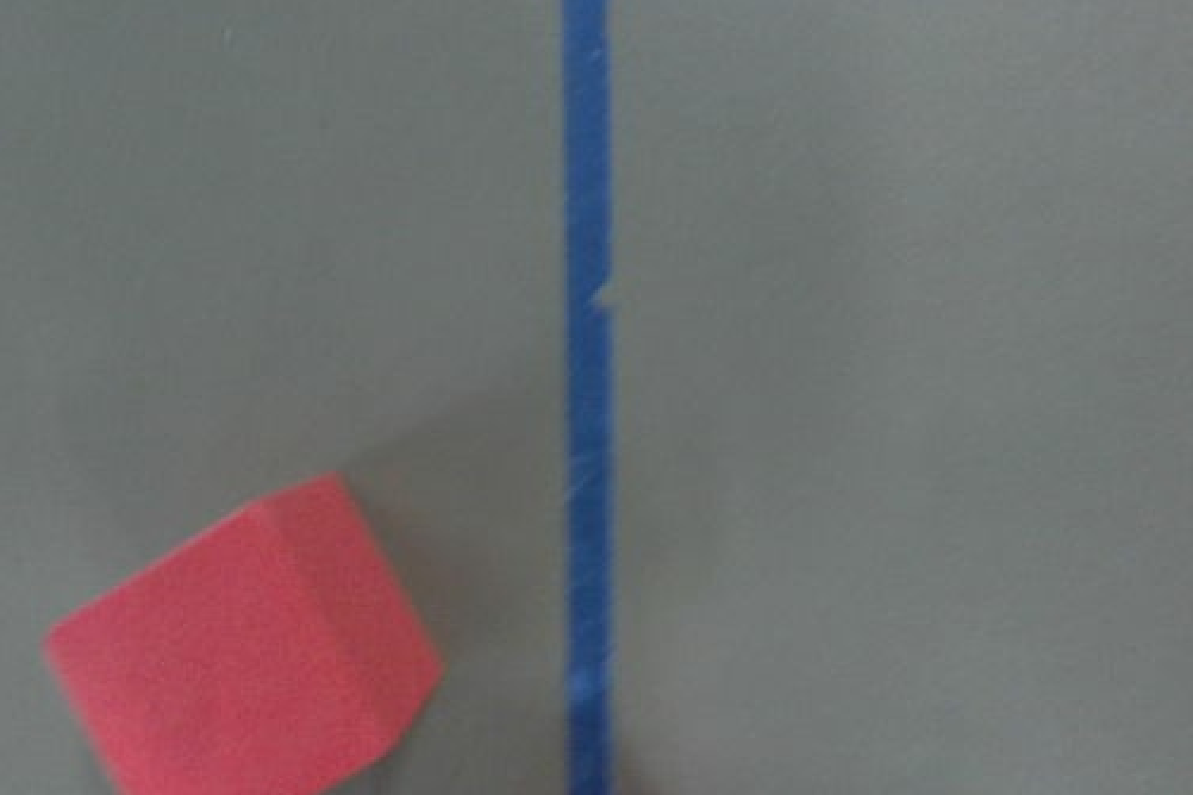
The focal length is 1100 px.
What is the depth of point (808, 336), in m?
0.231
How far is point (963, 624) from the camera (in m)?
0.230
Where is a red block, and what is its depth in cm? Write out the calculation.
Position in the image: (263, 662)
Opposite edges: (178, 548), (318, 792)
Span in pixels = √((318 - 178)² + (792 - 548)²) = 281 px
Real span ≈ 5.0 cm
Depth = focal length × real span / span in pixels = 1100 × 5.0 / 281 = 19.6 cm
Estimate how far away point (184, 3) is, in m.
0.245
